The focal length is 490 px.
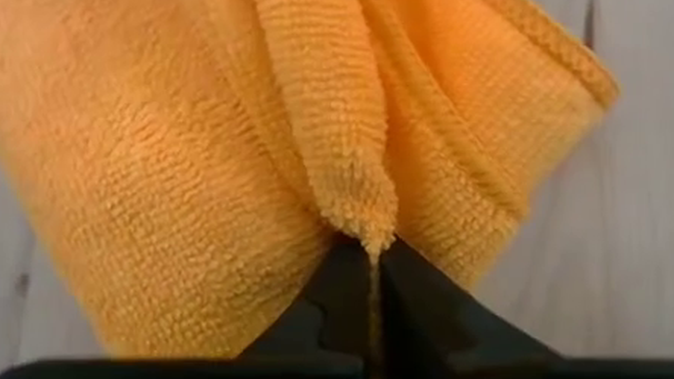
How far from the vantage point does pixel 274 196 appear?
11.0 centimetres

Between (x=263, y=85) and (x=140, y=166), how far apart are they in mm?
33

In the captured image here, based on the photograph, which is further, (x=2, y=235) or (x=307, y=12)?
(x=2, y=235)

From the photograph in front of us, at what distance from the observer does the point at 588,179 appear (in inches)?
4.63

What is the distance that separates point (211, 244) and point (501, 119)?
2.77 inches

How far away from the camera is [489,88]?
0.112 m

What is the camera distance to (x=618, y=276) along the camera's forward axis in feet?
0.377

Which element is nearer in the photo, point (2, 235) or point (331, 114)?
point (331, 114)

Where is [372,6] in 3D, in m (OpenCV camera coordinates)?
(0.008, -0.043, 0.116)

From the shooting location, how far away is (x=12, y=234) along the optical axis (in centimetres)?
12.6

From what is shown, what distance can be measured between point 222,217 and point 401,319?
0.158 ft

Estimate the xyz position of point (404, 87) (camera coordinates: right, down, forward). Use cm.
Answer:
(1.6, -2.4, 11.3)

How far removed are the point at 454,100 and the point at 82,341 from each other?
108mm

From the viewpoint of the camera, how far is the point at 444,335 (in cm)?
6.4

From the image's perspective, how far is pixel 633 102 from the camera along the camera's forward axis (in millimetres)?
119

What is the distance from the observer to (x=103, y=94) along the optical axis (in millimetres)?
112

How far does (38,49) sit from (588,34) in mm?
133

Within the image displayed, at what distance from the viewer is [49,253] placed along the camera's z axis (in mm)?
125

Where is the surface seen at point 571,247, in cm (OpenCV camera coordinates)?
(5.5, 1.4, 11.6)

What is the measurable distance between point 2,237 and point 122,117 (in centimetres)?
5.0
